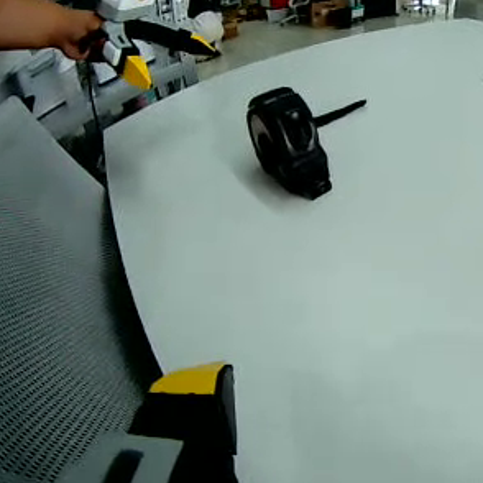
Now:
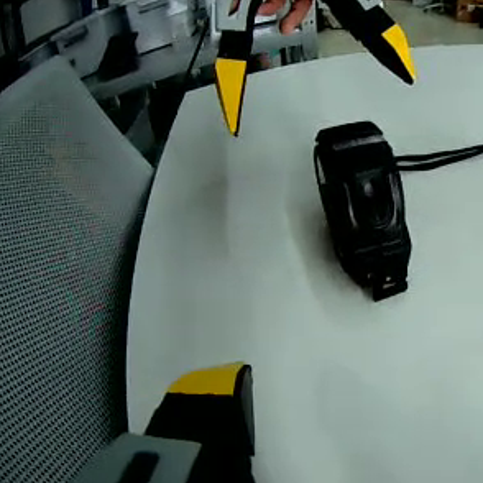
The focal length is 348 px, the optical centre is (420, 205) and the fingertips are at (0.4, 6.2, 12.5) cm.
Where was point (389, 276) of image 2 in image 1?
[318, 180]
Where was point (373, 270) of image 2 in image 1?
[307, 176]
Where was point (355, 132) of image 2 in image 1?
[276, 92]
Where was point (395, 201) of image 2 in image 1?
[311, 128]
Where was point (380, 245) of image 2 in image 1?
[309, 157]
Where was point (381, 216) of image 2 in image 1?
[305, 137]
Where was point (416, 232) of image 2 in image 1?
[329, 153]
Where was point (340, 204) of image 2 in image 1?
[277, 136]
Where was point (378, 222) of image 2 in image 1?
[304, 143]
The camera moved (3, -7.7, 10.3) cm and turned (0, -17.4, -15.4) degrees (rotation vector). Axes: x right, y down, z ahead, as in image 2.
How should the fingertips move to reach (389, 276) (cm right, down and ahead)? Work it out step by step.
In image 1: (318, 180)
Lens distortion: small
Corrected for the turn = (318, 180) rotated by (0, 17.4, 15.4) degrees = (435, 170)
Shift in y = 170 − 276 = -106 px
Pixels from centre = 170 − 205 = -35 px
Depth = (focal length × move down − pixels from centre × move ahead) ÷ shift = (348 × (-7.7) − (-35) × 10.3) ÷ (-106) = (-2679.6 − (-360.5)) ÷ (-106) = -2319.1 ÷ (-106) = 21.9 cm
Right of the camera = (x − centre x) × depth ÷ focal length = (389 − 420) × 21.9 ÷ 348 = -2.0 cm
Down from the camera = (y − centre y) × depth ÷ focal length = (276 − 205) × 21.9 ÷ 348 = 4.5 cm
Offset = (right, down, depth) − fingertips = (-2.0, 4.5, 21.9) − (0.4, 6.2, 12.5) = (-2.4, -1.7, 9.4) cm
Would the fingertips close on that exact spot? no
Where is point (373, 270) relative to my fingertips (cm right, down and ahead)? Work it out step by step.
In image 1: (307, 176)
Lens distortion: small
Corrected for the turn = (307, 176) rotated by (0, 17.4, 15.4) degrees = (426, 163)
Shift in y = 163 − 270 = -107 px
Pixels from centre = 163 − 205 = -42 px
Depth = (focal length × move down − pixels from centre × move ahead) ÷ shift = (348 × (-7.7) − (-42) × 10.3) ÷ (-107) = (-2679.6 − (-432.6)) ÷ (-107) = -2247 ÷ (-107) = 21.0 cm
Right of the camera = (x − centre x) × depth ÷ focal length = (373 − 420) × 21.0 ÷ 348 = -2.8 cm
Down from the camera = (y − centre y) × depth ÷ focal length = (270 − 205) × 21.0 ÷ 348 = 3.9 cm
Offset = (right, down, depth) − fingertips = (-2.8, 3.9, 21.0) − (0.4, 6.2, 12.5) = (-3.2, -2.3, 8.5) cm
Would the fingertips close on that exact spot? no
